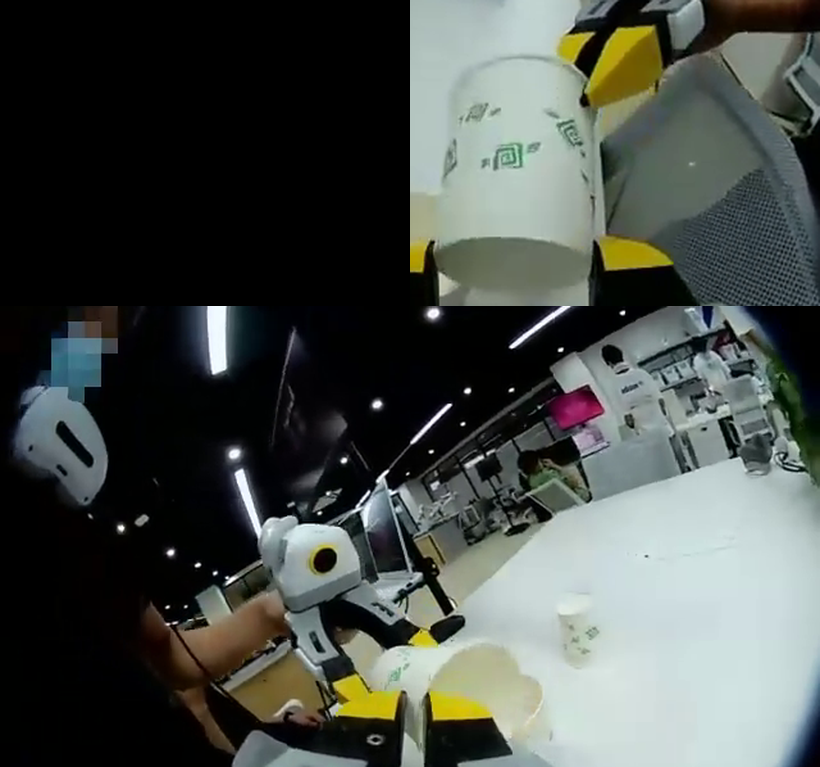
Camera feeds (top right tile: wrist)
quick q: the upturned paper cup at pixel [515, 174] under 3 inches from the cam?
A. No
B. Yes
A. No
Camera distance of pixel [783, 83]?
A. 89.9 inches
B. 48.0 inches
A. 89.9 inches
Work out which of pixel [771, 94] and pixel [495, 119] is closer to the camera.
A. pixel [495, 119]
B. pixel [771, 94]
A. pixel [495, 119]
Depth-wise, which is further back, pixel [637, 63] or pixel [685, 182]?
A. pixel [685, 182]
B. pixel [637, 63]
A. pixel [685, 182]
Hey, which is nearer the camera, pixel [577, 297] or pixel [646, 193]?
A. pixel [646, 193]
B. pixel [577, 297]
B. pixel [577, 297]
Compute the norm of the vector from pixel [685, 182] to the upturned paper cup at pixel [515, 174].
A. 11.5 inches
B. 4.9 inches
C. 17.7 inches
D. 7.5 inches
A. 11.5 inches
